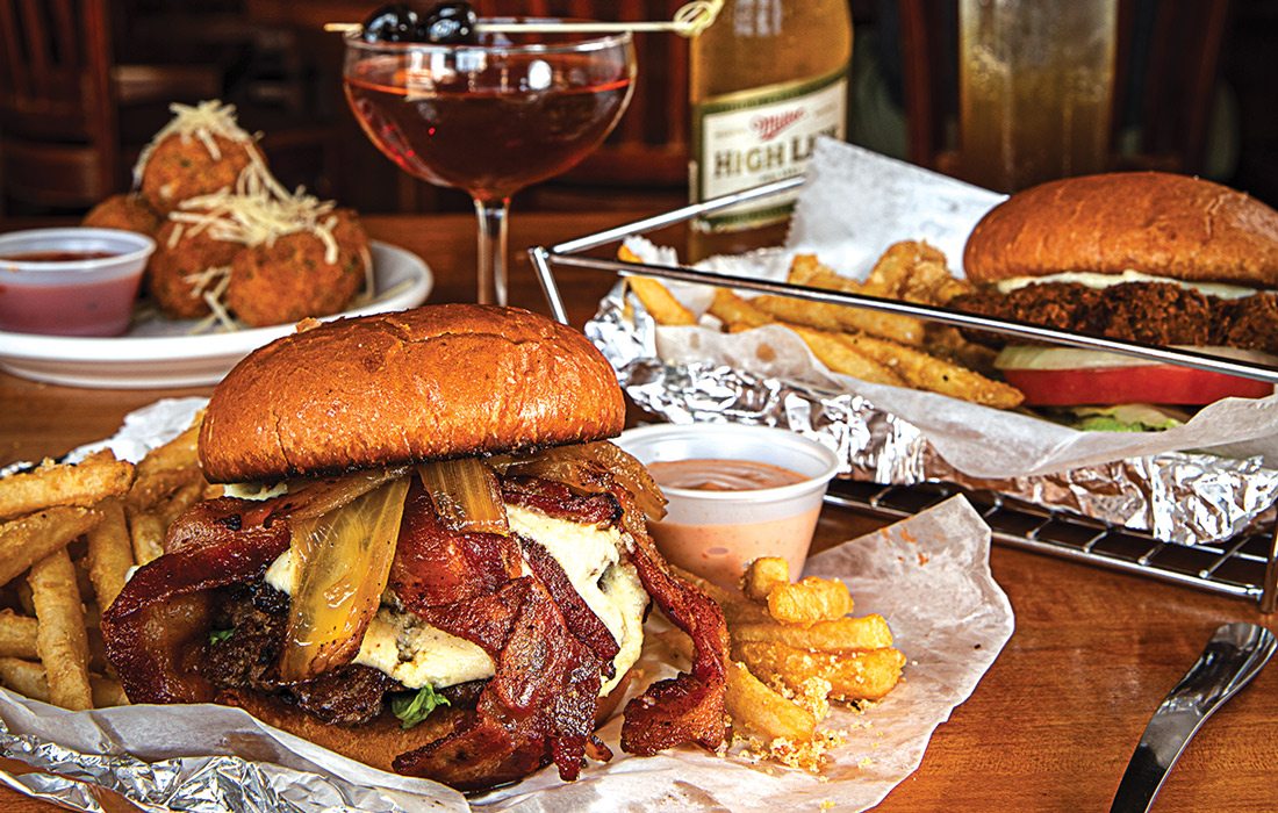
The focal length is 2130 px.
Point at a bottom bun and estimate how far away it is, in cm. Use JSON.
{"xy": [382, 728], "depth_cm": 54.3}
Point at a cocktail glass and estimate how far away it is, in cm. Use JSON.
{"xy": [490, 114], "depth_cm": 73.1}
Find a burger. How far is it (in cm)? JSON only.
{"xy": [419, 555], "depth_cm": 54.2}
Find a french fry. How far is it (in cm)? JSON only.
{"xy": [935, 373], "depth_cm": 70.7}
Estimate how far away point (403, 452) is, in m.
0.539
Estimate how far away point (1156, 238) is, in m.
0.728
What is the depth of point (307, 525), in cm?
54.2
